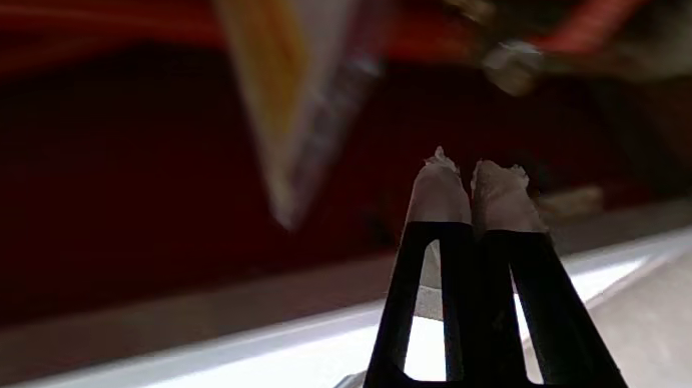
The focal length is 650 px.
Operator: I want to know how far the surface at (633, 311) is from the camera. (in mm) A rough figure will do.
Robot: 1570
Operator: Could you check if the surface at (3, 353) is closer to the camera than 300 millimetres?
Robot: yes
Operator: The surface at (102, 265): less than 200 millimetres from camera?
Robot: no
